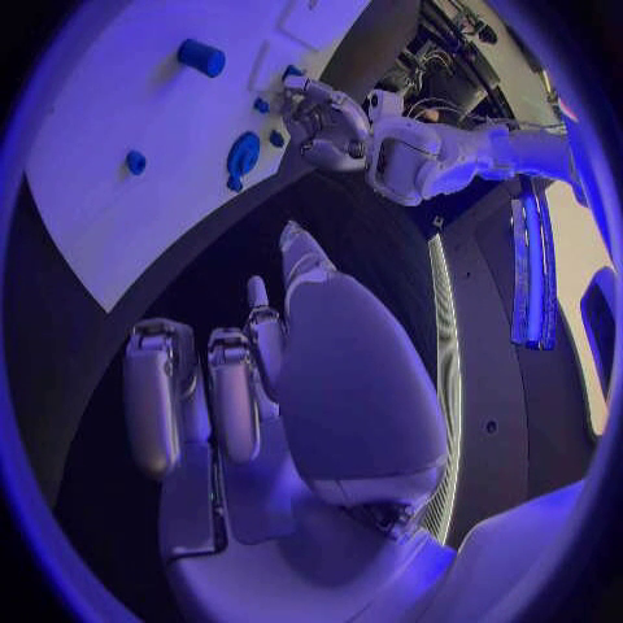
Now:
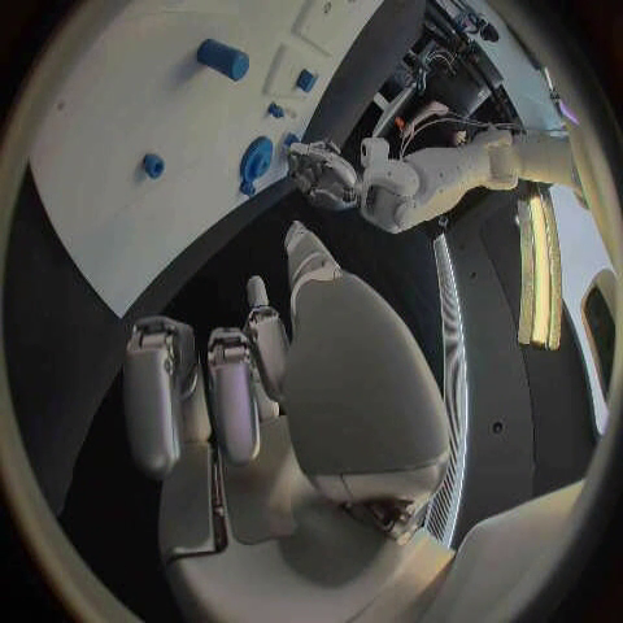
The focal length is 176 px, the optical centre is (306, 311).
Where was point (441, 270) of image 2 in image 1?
[436, 271]
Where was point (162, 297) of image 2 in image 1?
[150, 294]
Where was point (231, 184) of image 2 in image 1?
[218, 180]
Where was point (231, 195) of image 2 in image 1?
[218, 191]
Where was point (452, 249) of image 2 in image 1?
[446, 250]
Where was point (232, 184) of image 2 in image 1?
[219, 180]
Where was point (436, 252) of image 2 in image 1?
[431, 252]
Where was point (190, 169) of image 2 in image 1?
[174, 165]
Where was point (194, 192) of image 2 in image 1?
[179, 188]
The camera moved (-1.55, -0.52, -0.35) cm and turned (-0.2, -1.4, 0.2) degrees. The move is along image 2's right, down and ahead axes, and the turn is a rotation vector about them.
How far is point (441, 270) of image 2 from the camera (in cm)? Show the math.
In image 1: (436, 271)
Lens distortion: too large to triangulate
Depth ≈ 197.7 cm
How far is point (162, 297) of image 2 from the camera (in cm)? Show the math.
In image 1: (150, 294)
Lens distortion: too large to triangulate
Depth ≈ 23.1 cm
